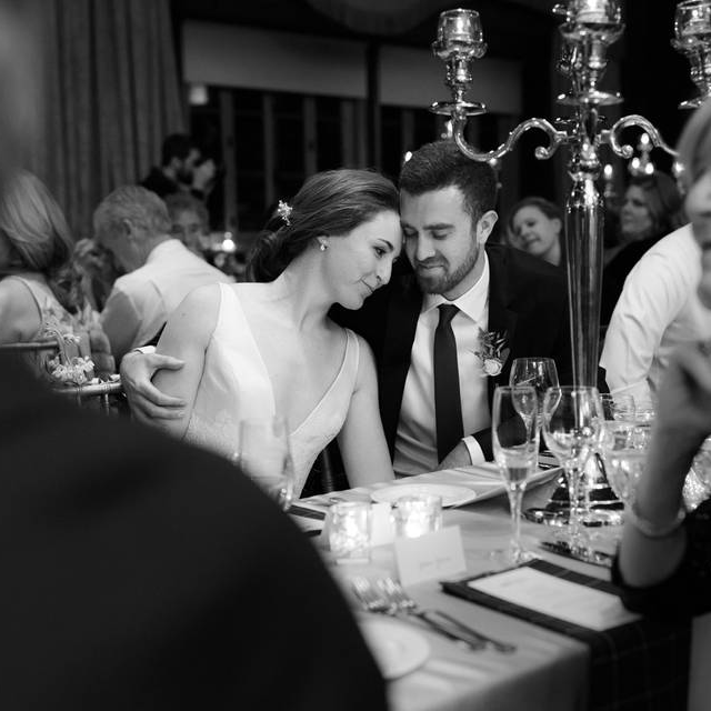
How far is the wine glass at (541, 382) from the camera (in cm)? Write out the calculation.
Edges: (547, 357), (547, 464)
Physical size ≈ 22.2 cm
Size in pixels = 464 − 357 = 107 px
Focal length ≈ 970 px
Distance from the camera = focal length × physical size / size in pixels = 970 × 22.2 / 107 = 201.3 cm
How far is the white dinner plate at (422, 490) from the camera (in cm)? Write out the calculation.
Edges: (373, 490), (475, 498)
Physical size ≈ 20.4 cm
Size in pixels = √((475 − 373)² + (498 − 490)²) = 102 px
Distance from the camera = focal length × physical size / size in pixels = 970 × 20.4 / 102 = 194.0 cm
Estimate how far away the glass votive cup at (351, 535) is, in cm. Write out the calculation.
Edges: (348, 501), (348, 561)
Physical size ≈ 10.0 cm
Size in pixels = 561 − 501 = 60 px
Distance from the camera = focal length × physical size / size in pixels = 970 × 10.0 / 60 = 161.7 cm
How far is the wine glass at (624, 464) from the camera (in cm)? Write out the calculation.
Edges: (644, 424), (625, 508)
Physical size ≈ 12.9 cm
Size in pixels = √((644 − 625)² + (508 − 424)²) = 86 px
Distance from the camera = focal length × physical size / size in pixels = 970 × 12.9 / 86 = 145.5 cm
